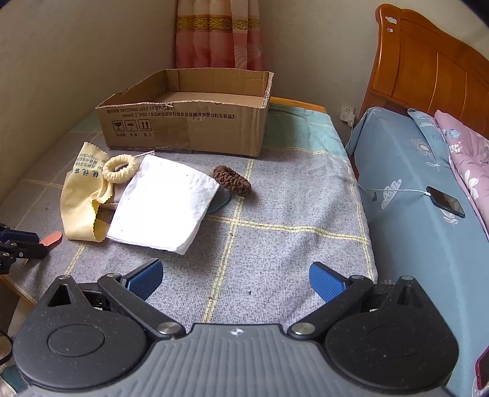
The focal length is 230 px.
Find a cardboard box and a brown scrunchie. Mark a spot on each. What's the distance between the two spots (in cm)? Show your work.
Cardboard box: at (204, 109), depth ≈ 26.0 cm
Brown scrunchie: at (223, 174), depth ≈ 23.9 cm
Offset across the image ≈ 9.0 cm
Depth offset = 26.0 − 23.9 = 2.1 cm
Straight-line distance = √(offset across the image² + depth offset²) = √(9.0² + 2.1²) = 9.2 cm
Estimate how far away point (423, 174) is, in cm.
52.9
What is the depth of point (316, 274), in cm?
12.3
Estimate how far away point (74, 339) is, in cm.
4.2
